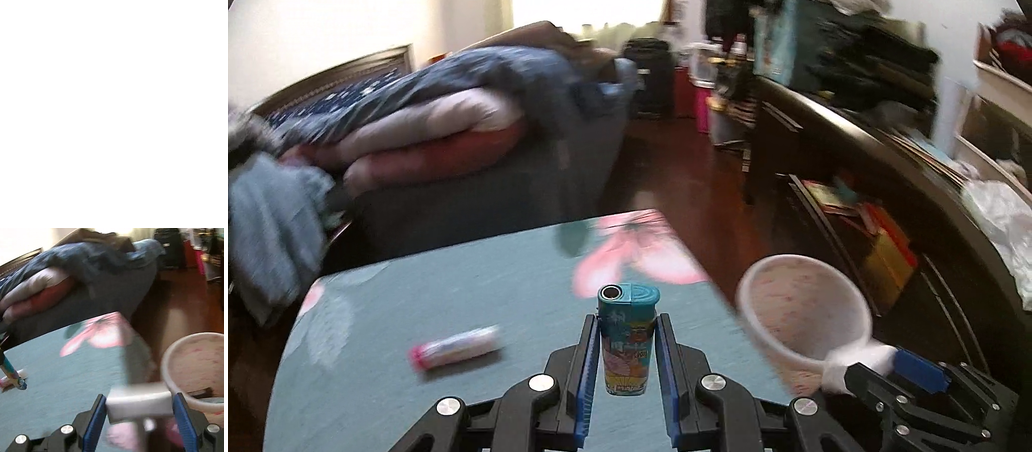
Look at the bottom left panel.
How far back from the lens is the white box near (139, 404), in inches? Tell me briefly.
4.3 in from the camera.
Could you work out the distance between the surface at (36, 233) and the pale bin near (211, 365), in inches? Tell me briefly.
About 137.7 in.
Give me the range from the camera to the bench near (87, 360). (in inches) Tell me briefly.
That's 11.9 in.
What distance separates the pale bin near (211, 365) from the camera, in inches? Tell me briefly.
Around 16.3 in.
